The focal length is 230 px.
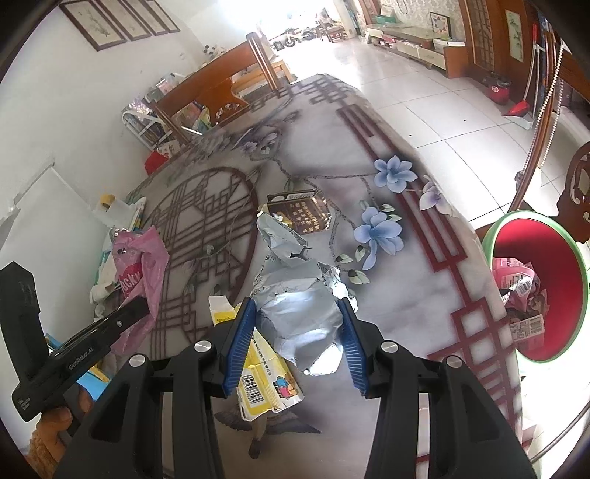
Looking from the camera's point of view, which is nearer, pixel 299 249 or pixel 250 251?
pixel 299 249

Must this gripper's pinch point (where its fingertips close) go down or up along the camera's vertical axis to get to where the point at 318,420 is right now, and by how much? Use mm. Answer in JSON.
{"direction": "down", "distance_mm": 128}

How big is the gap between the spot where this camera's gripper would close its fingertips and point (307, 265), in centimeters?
2.7

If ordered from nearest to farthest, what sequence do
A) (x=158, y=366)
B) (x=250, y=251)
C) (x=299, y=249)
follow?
(x=158, y=366), (x=299, y=249), (x=250, y=251)

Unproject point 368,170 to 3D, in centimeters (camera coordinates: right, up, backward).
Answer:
(9.8, 10.4, -27.9)

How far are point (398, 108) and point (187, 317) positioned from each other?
6.234ft

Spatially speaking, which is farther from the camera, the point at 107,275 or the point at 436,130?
the point at 436,130

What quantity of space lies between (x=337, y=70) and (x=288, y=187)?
2874 mm

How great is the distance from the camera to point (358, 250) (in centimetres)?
23.6

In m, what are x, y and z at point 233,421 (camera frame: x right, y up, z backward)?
(-0.071, -0.200, -0.199)

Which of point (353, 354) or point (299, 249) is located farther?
point (299, 249)

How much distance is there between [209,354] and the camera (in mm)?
71

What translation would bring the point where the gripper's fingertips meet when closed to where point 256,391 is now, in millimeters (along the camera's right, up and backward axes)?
(-37, -96, -49)

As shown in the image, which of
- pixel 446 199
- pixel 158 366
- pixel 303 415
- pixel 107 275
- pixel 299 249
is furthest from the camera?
pixel 107 275

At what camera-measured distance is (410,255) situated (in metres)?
0.21

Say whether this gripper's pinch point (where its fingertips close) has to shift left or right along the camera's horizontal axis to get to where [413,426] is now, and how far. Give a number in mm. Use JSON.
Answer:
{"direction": "right", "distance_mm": 30}

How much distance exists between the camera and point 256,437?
18.1 cm

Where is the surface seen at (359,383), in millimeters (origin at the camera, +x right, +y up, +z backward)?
(24, -50, -71)

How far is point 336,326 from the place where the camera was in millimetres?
107

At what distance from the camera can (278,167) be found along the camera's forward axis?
14.18 inches

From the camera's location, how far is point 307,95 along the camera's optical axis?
458 millimetres

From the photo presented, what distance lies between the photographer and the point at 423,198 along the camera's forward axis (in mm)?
228

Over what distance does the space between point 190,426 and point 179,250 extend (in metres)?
0.39

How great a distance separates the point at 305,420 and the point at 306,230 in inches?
8.29

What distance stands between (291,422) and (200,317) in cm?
18.5

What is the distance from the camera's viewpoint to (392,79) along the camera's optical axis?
1.65m

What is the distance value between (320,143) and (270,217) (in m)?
0.26
